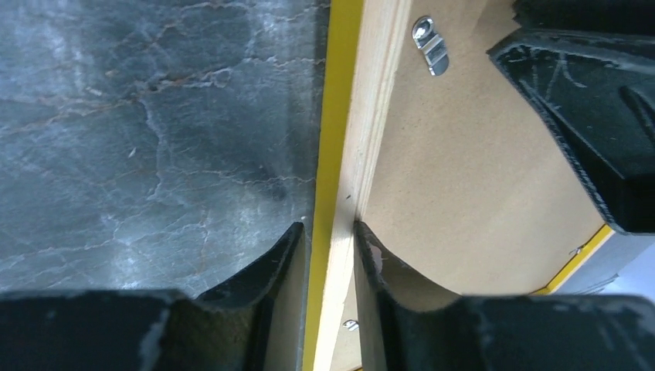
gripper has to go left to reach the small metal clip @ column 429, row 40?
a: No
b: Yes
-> a
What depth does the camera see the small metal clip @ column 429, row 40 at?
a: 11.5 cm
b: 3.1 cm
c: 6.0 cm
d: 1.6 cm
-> a
